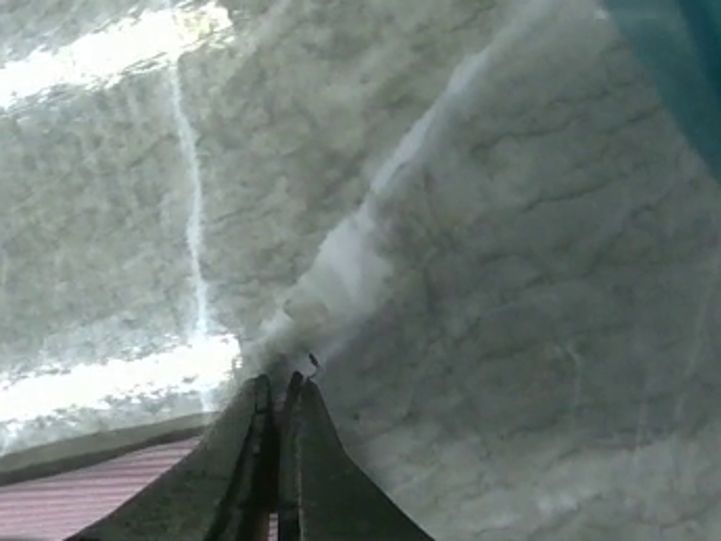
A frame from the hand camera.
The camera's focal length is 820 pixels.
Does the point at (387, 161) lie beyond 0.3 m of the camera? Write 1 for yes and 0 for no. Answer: 0
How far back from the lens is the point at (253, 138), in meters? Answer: 0.137
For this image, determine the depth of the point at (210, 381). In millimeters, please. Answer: 152
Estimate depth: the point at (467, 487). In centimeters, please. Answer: 15.6
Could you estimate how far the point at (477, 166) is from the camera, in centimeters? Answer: 13.6
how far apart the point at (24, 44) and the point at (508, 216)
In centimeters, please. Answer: 8.5
